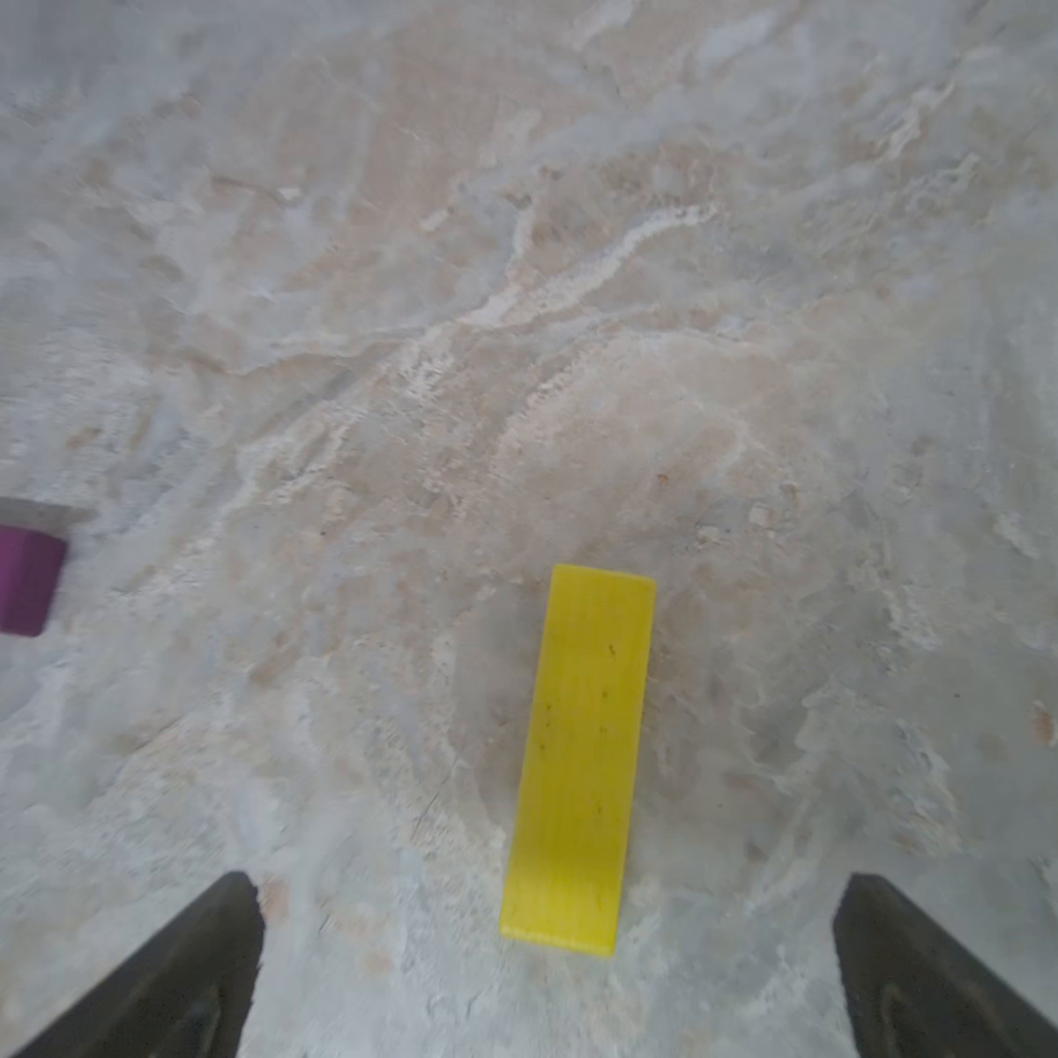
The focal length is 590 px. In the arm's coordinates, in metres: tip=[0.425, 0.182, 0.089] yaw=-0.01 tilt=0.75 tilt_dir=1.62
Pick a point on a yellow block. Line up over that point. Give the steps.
Yellow block: pixel (580, 759)
Spot straight below the gripper: (563, 844)
Error right in the picture ≈ 0.004 m
Error up in the picture ≈ 0.019 m
Picture right, in the arm's axes = (cos(yaw), sin(yaw)) = (cos(-0.01), sin(-0.01)) = (1.000, -0.010)
Picture up, in the arm's axes = (-sin(yaw), cos(yaw)) = (0.010, 1.000)
Move = error right × picture right + error up × picture up = 0.004 × (1.000, -0.010) + 0.019 × (0.010, 1.000) = (0.004, 0.019) m
Goal = tip + move = (0.425, 0.182) + (0.004, 0.019) = (0.429, 0.201) m
Distance to move = √(0.004² + 0.019²) = 0.019 m
Already lined up (within 0.02 m)? 0.019 < 0.02, so yes
